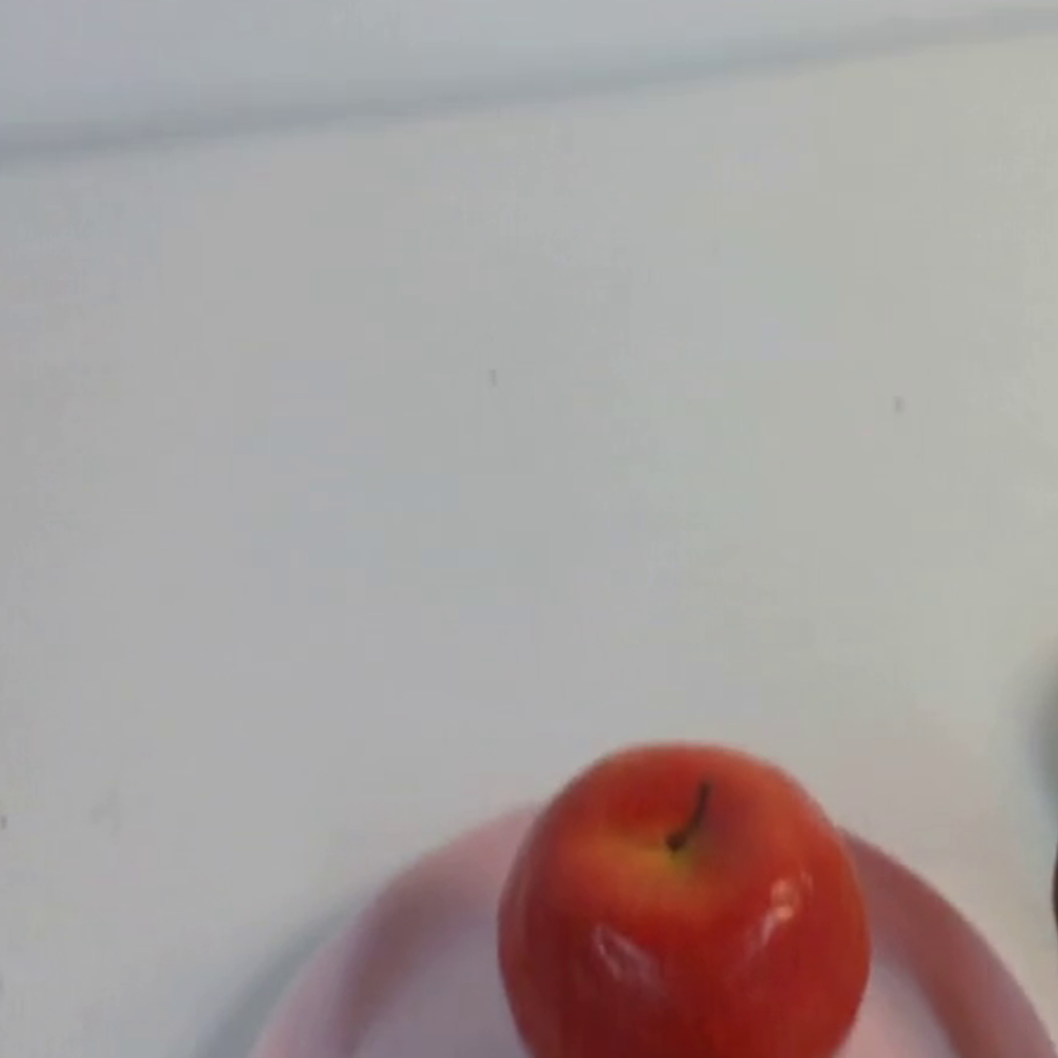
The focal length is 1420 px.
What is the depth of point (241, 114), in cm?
68.8
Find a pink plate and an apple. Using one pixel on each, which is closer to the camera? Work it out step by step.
Pink plate: at (404, 986), depth ≈ 36.0 cm
Apple: at (682, 917), depth ≈ 28.6 cm
Compare the depths: 28.6 < 36.0
Answer: apple
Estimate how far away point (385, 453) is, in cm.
52.8
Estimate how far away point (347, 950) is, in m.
0.352
